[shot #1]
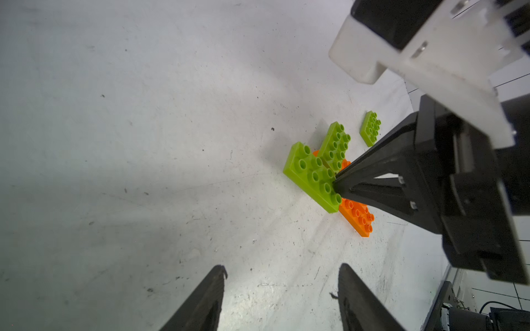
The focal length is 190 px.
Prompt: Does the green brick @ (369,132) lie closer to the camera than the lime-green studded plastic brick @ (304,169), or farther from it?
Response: farther

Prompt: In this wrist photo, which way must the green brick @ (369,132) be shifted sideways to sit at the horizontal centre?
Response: left

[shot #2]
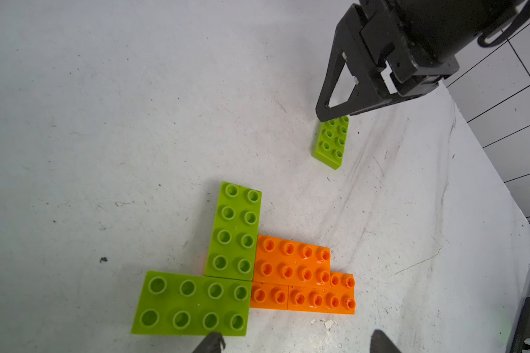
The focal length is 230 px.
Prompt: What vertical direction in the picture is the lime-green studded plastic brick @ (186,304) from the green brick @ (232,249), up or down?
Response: down

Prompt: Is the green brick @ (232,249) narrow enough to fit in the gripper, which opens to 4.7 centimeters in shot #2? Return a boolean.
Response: true

